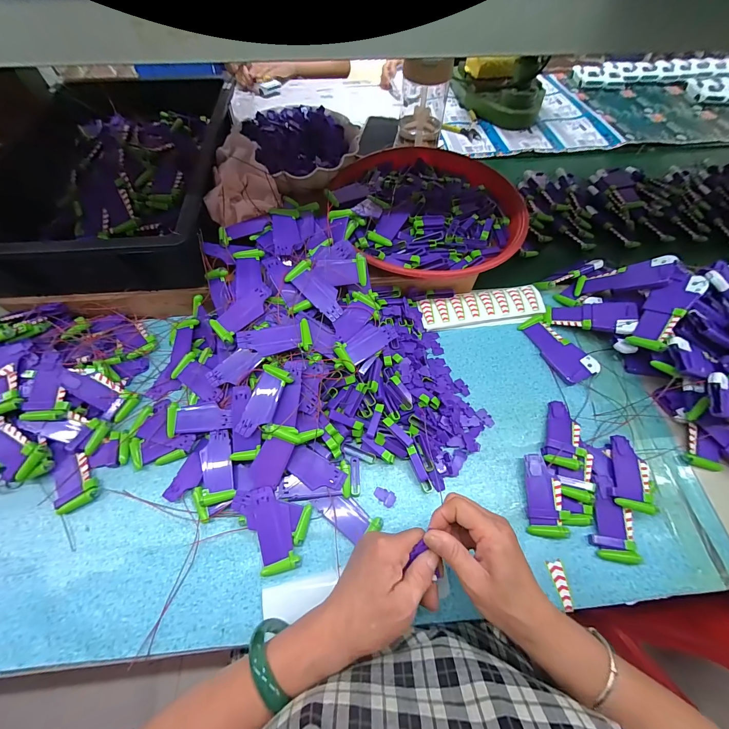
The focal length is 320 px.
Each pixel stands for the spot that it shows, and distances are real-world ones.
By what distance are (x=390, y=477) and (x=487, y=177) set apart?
0.529 metres

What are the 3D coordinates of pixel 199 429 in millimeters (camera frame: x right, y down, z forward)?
(-211, 83, 412)

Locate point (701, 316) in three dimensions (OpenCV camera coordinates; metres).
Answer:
(0.455, -0.065, 0.436)

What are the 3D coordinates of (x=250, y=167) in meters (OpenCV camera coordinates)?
(-0.177, -0.306, 0.501)

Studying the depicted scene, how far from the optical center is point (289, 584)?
1.150 ft

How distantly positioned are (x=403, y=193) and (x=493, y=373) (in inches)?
12.65

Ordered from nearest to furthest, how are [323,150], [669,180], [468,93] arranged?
[323,150] → [669,180] → [468,93]

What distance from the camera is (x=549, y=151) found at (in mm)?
760

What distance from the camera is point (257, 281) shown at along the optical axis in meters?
0.439

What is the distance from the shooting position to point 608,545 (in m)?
0.364

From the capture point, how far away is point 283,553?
1.169ft

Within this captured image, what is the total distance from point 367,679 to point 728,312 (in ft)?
1.950

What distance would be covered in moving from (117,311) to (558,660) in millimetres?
638

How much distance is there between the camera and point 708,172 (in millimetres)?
671

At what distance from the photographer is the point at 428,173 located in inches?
23.06

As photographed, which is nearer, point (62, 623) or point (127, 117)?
point (62, 623)

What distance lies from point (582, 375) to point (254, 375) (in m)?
0.454

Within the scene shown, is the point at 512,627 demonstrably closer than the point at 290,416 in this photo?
Yes

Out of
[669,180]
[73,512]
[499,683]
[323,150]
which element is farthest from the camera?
[669,180]

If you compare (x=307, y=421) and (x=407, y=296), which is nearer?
(x=307, y=421)

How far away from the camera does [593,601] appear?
35.0 cm

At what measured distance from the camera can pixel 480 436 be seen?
1.408ft

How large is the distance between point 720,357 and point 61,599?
0.829 meters
